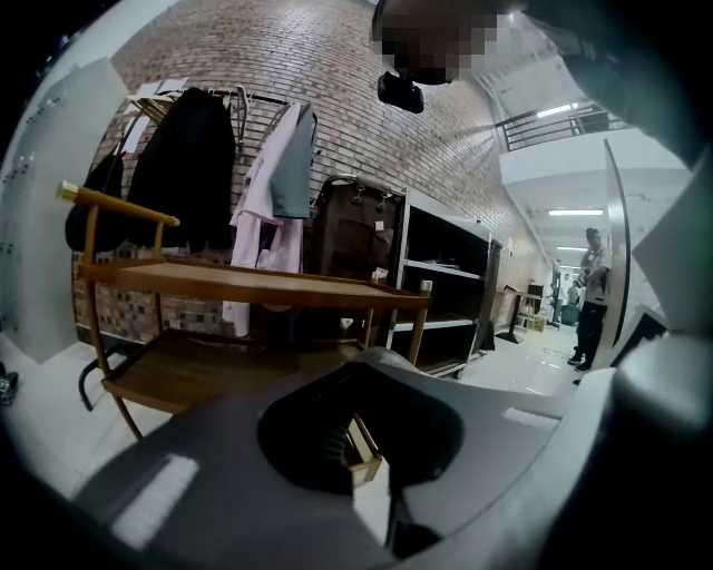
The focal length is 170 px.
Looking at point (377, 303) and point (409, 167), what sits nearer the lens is point (377, 303).
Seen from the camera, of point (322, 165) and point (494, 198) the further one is point (494, 198).
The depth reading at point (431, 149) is 125cm.
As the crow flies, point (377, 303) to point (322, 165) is 101cm.
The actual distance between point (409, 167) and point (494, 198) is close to 174cm.
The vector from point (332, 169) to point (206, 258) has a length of 88cm.
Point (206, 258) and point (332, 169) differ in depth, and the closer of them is point (206, 258).
